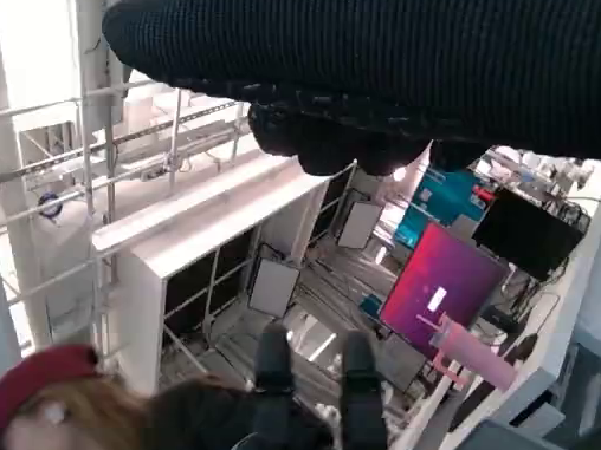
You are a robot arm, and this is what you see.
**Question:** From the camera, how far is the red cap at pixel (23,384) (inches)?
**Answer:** 26.6 inches

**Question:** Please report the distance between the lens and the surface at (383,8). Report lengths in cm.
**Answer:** 6.0 centimetres

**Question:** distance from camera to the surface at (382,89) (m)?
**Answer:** 0.064 metres

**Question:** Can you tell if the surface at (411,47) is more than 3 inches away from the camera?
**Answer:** No

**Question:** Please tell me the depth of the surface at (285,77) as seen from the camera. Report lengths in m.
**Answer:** 0.070 metres

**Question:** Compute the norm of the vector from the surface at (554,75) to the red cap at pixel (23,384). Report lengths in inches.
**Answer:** 30.8 inches

